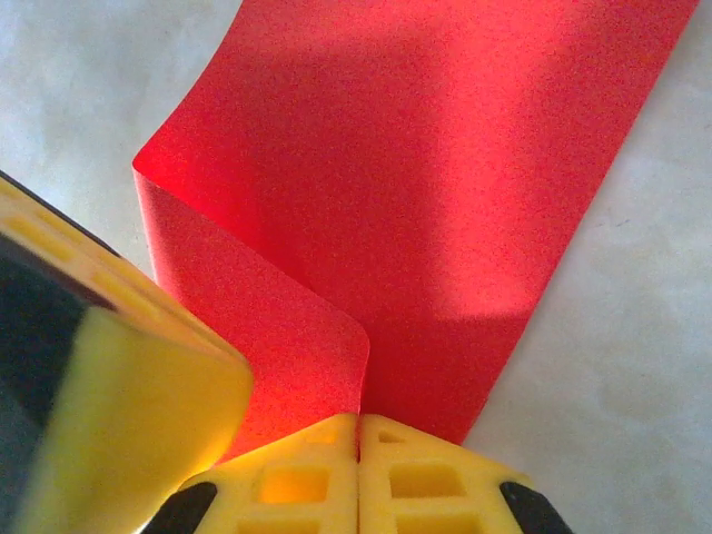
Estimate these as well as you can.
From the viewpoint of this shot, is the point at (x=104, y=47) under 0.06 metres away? No.
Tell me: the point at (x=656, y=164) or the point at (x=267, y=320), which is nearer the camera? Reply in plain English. The nearer one is the point at (x=656, y=164).
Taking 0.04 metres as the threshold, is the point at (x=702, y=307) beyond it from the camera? Yes.
